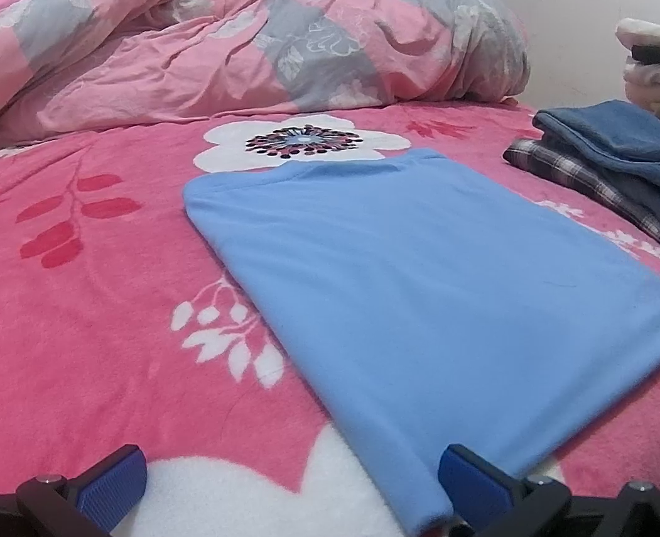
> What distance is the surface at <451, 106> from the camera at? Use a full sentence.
In camera coordinates, the surface at <451, 106> has a depth of 78.1 cm.
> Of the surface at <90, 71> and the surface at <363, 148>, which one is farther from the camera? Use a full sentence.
Of the surface at <363, 148> and the surface at <90, 71>, the one farther from the camera is the surface at <90, 71>.
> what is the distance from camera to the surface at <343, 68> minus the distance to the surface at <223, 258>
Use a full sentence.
The depth gap between the surface at <223, 258> and the farther surface at <343, 68> is 41.2 cm.
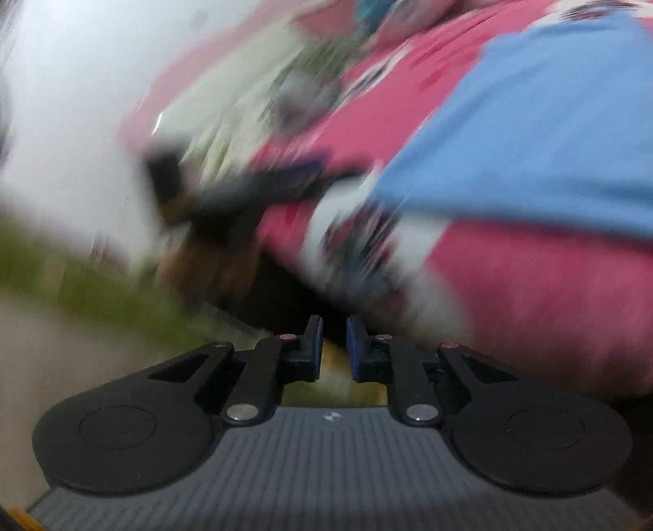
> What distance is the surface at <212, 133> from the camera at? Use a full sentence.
In camera coordinates, the surface at <212, 133> has a depth of 104.6 cm.
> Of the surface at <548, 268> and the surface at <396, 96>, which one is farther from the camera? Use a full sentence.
Of the surface at <396, 96> and the surface at <548, 268>, the one farther from the camera is the surface at <396, 96>.
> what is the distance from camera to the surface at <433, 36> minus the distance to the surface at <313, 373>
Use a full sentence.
The depth gap between the surface at <313, 373> and the farther surface at <433, 36> is 49.9 cm.
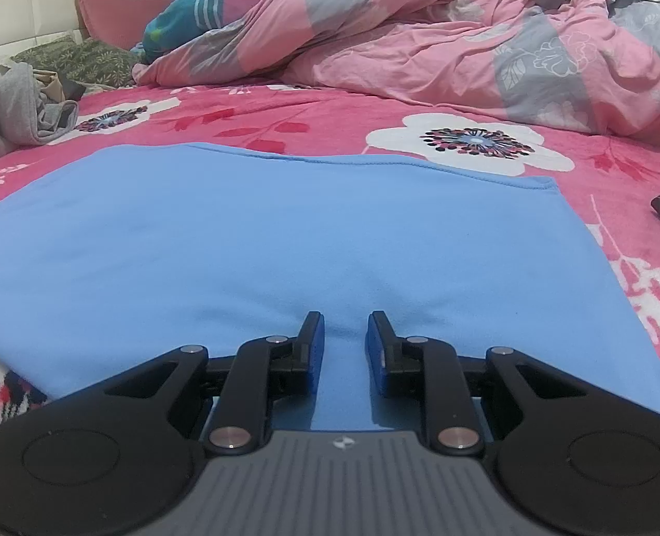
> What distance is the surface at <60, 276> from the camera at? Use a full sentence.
In camera coordinates, the surface at <60, 276> has a depth of 17.7 cm.
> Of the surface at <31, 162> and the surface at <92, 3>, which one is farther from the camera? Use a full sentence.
Of the surface at <92, 3> and the surface at <31, 162>, the one farther from the camera is the surface at <92, 3>.
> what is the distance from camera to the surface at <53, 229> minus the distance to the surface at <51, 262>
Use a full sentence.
The depth gap between the surface at <51, 262> and the farther surface at <53, 229> is 3.4 cm.
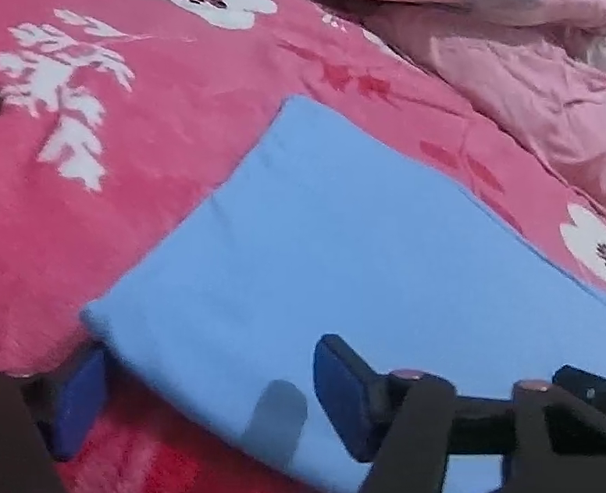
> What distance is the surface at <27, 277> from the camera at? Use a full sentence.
In camera coordinates, the surface at <27, 277> has a depth of 15.6 cm.
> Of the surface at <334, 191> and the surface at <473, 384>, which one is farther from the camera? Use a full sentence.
Of the surface at <473, 384> and the surface at <334, 191>, the one farther from the camera is the surface at <334, 191>.
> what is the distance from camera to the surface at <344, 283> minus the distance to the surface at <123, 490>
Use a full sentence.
The depth gap between the surface at <123, 490> and the farther surface at <344, 283> is 9.7 cm.
